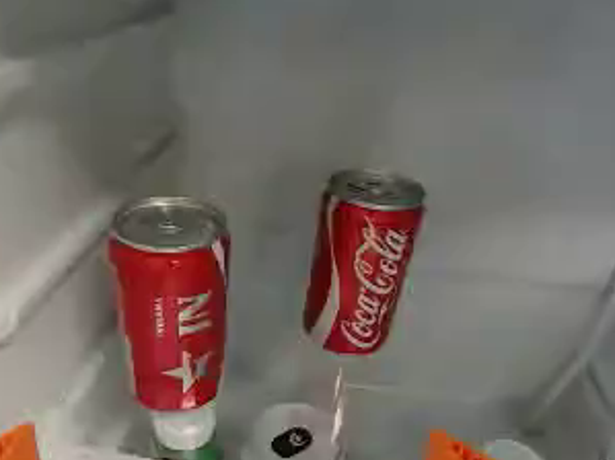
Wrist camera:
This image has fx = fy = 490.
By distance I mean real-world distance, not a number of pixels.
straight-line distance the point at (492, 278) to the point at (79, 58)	36.3 cm.
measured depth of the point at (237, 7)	38.6 cm.
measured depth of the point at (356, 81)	39.9 cm.
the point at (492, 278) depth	45.2 cm.
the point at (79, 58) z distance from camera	24.9 cm.
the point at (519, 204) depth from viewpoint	42.5 cm.
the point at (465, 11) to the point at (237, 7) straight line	15.5 cm.
